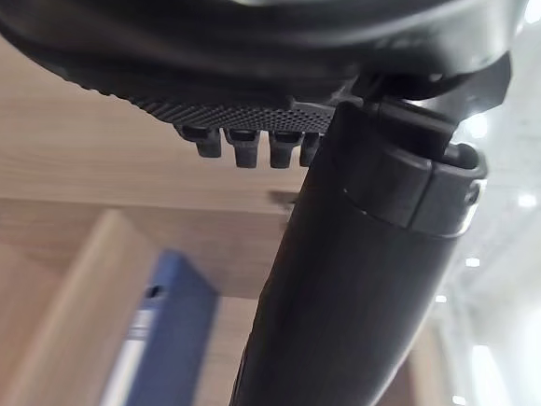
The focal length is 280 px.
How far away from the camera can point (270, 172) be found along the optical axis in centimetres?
32.4

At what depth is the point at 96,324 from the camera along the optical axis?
359 mm

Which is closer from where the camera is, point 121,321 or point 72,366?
point 72,366

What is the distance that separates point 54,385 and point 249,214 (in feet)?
0.941

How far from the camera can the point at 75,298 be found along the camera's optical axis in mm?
350

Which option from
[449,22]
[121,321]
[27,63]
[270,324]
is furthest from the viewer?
[121,321]

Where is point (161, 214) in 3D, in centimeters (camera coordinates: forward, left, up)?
(42.9, 16.3, -1.7)

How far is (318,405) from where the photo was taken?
0.060 m

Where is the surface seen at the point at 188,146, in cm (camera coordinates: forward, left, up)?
(33.3, 9.5, 6.6)

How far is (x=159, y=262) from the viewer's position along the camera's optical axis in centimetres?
46.0

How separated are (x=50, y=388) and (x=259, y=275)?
0.297 m

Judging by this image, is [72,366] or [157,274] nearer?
[72,366]

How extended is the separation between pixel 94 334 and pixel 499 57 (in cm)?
44.7

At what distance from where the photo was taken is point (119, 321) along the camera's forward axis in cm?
39.3

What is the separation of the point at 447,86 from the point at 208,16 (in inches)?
1.71

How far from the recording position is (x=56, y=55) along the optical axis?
48 mm

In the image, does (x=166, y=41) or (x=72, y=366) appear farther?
(x=72, y=366)

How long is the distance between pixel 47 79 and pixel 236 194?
0.238 m

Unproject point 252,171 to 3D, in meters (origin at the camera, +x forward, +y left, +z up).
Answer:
(0.331, 0.022, 0.037)

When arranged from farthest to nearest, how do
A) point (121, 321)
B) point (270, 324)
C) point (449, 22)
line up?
point (121, 321)
point (270, 324)
point (449, 22)

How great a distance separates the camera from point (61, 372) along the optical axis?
1.038 feet

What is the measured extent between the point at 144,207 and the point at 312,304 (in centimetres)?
42.0

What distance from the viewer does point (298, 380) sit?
2.34 inches
